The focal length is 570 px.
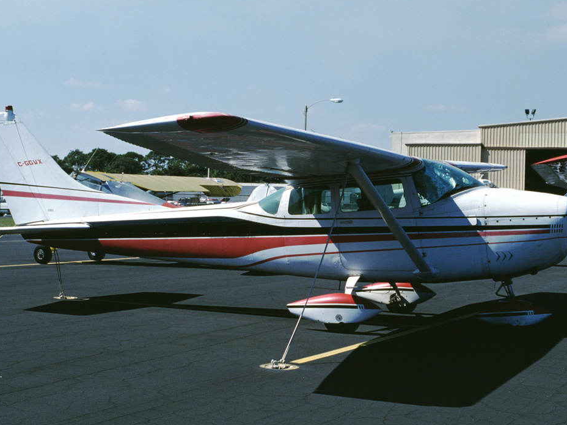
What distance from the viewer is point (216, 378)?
5.28m

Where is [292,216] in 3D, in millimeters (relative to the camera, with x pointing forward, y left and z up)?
(8124, -126, -56)

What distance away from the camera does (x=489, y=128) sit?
39.2m

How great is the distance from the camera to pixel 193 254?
8.82m

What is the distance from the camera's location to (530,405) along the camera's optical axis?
14.8ft

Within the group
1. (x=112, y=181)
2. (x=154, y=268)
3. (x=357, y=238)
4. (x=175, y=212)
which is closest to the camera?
(x=357, y=238)

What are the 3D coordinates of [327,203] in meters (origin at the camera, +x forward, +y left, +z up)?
(7.86, -0.60, 0.13)

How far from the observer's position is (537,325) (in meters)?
7.80

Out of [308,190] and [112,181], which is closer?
[308,190]

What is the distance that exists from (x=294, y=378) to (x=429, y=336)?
8.21 ft

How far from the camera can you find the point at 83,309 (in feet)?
29.2

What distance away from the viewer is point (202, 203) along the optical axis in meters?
47.4

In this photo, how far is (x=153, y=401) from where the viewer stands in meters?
4.60

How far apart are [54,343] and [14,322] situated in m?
1.55

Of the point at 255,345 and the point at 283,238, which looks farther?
the point at 283,238

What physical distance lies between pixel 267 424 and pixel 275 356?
2.08 metres

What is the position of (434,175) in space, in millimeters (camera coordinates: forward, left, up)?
(7396, -1952, 479)

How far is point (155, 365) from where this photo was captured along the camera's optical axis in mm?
5726

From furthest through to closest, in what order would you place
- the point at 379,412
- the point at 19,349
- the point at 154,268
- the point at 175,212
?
the point at 154,268 > the point at 175,212 > the point at 19,349 > the point at 379,412

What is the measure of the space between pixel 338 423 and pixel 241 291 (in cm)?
711

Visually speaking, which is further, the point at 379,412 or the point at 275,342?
the point at 275,342

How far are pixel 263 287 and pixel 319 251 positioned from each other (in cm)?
419

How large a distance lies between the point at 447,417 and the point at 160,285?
8581 mm
